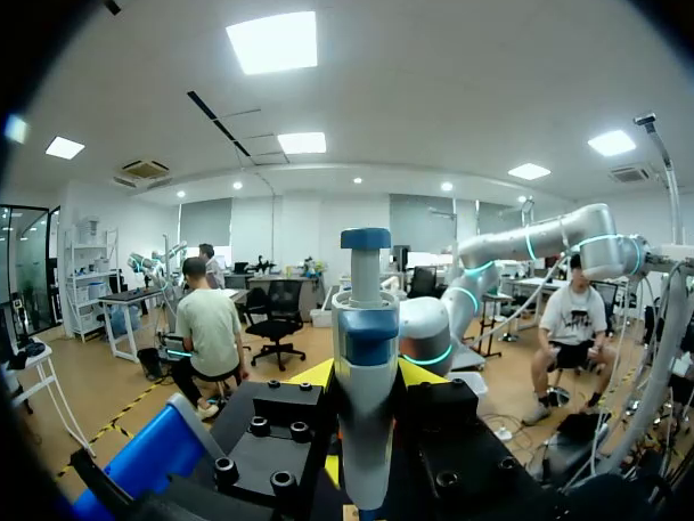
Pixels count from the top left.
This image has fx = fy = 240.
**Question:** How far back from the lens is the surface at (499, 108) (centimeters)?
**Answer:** 172.1 centimeters

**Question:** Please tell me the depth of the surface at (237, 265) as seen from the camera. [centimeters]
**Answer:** 494.1 centimeters

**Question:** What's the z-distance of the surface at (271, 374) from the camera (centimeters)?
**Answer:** 211.3 centimeters

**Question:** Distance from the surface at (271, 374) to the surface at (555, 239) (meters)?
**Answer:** 2.405 meters

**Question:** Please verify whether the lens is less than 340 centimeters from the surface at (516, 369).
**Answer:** Yes

